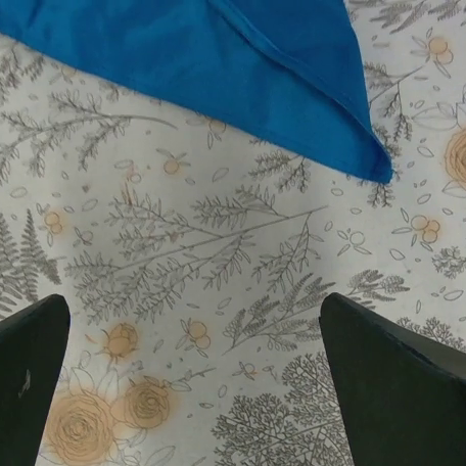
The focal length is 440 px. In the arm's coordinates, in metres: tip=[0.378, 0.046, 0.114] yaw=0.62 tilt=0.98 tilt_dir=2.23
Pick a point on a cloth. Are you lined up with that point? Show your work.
Cloth: at (253, 61)
Spot straight below the gripper: (209, 301)
Offset right in the image ≈ 0.029 m
Offset up in the image ≈ 0.142 m
Image right, in the arm's axes = (cos(yaw), sin(yaw)) = (cos(0.62), sin(0.62)) = (0.814, 0.581)
Image up, in the arm's axes = (-sin(yaw), cos(yaw)) = (-0.581, 0.814)
Move = offset right * image right + offset up * image up = 0.029 * (0.814, 0.581) + 0.142 * (-0.581, 0.814) = (-0.059, 0.132) m
Target = tip + move = (0.378, 0.046) + (-0.059, 0.132) = (0.319, 0.178) m
Distance to move = sqrt((-0.059)^2 + 0.132^2) = 0.145 m
Lined up (within 0.02 m)? 0.145 >= 0.02, so no
